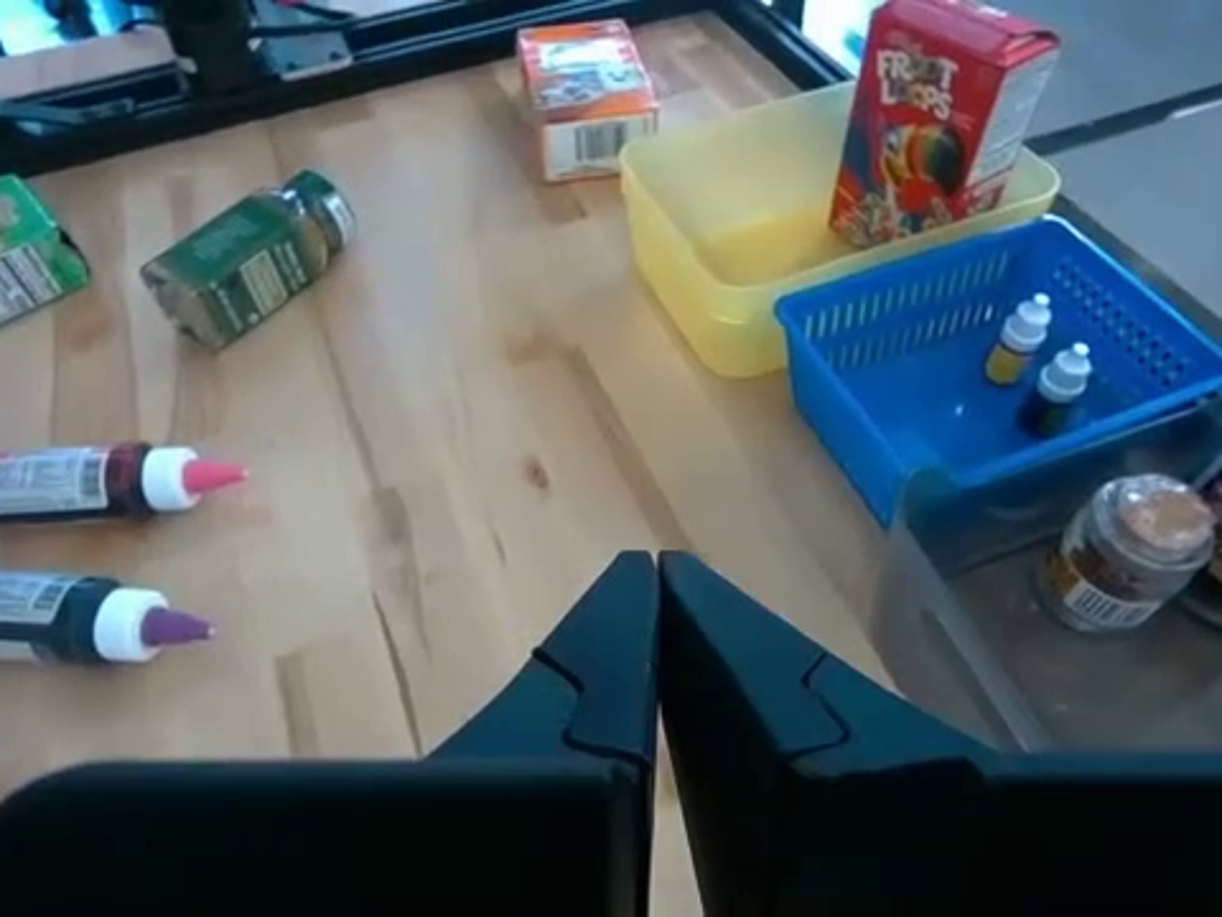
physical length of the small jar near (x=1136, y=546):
6.6 centimetres
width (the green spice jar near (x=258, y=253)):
5.3 centimetres
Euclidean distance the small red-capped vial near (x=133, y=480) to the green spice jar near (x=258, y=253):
13.9 centimetres
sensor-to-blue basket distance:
39.3 centimetres
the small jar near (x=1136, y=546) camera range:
27.9 centimetres
